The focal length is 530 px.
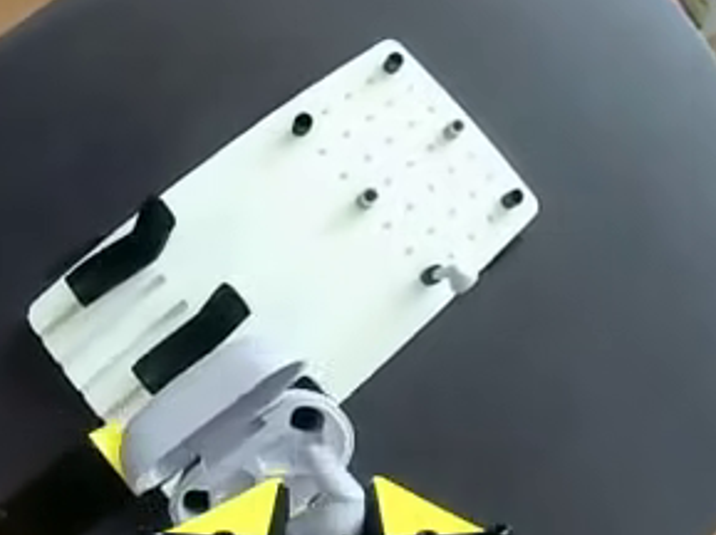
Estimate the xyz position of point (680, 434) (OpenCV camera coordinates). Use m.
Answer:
(0.263, 0.132, 0.352)

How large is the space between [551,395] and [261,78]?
11.15 inches

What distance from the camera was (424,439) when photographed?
0.302 metres

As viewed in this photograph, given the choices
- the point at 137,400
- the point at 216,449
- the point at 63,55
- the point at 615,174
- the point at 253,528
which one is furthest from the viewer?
the point at 615,174

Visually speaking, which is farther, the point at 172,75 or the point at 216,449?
the point at 172,75

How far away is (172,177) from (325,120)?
0.332 feet

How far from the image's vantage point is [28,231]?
0.270 m

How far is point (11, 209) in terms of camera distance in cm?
26.9

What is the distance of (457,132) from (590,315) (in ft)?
0.521

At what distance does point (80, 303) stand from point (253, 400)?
18.3 centimetres

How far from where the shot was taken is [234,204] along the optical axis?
0.976 ft

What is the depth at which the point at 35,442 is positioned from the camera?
9.79 inches

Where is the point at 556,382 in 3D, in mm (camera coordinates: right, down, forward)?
(134, 76, 331)

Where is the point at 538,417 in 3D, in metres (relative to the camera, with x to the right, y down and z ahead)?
(0.120, 0.098, 0.323)

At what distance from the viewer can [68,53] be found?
0.295 metres

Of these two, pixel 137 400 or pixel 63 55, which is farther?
pixel 63 55

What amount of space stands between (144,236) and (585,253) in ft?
0.960

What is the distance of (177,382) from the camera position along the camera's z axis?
109mm

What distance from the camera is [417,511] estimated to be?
9.3 centimetres

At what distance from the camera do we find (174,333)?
25.7 centimetres

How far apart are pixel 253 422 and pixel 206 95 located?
257mm

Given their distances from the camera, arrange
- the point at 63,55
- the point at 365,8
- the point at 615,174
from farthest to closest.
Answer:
the point at 615,174 → the point at 365,8 → the point at 63,55
